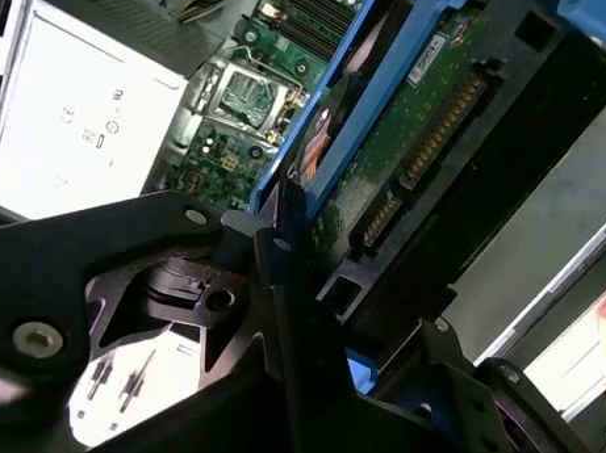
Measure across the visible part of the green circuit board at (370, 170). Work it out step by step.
Actual span ≈ 6.9 cm
Opposite edges: (312, 258), (476, 11)
Apparent span = √((476 - 312)² + (258 - 11)²) = 296 px
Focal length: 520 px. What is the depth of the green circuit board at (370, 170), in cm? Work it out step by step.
Distance = focal length × actual span / apparent span = 520 × 6.9 / 296 = 12.1 cm
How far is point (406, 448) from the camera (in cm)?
8.6
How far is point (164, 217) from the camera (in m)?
0.10
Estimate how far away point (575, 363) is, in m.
0.55
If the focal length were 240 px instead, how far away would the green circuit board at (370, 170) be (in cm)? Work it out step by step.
Distance = focal length × actual span / apparent span = 240 × 6.9 / 296 = 5.6 cm
